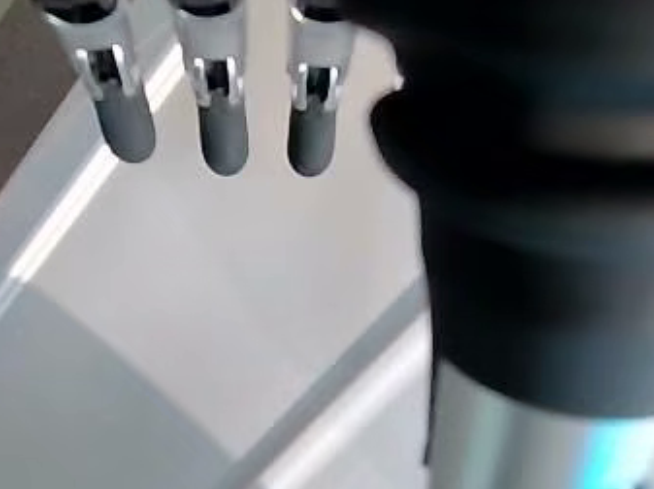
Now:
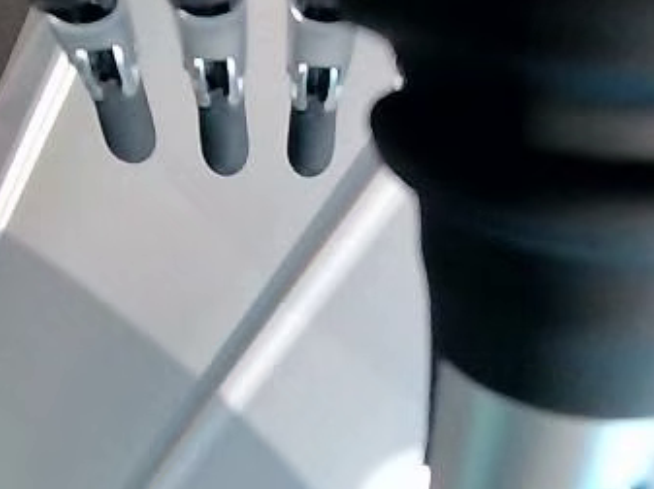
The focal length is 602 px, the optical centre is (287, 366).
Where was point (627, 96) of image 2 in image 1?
on the gripper
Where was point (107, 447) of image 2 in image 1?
out of view
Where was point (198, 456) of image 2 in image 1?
out of view
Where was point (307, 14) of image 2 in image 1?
on the gripper
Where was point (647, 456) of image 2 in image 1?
on the gripper
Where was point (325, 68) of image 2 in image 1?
on the gripper
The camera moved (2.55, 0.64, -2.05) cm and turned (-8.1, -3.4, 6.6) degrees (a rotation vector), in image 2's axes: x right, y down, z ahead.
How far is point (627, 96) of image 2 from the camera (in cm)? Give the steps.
Same point in image 1: it moves with the camera, so can't triangulate
Depth by eye ≈ 4.9 cm
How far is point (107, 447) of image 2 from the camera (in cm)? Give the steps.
Same point in image 1: out of view, so can't triangulate
Depth by eye ≈ 25.8 cm
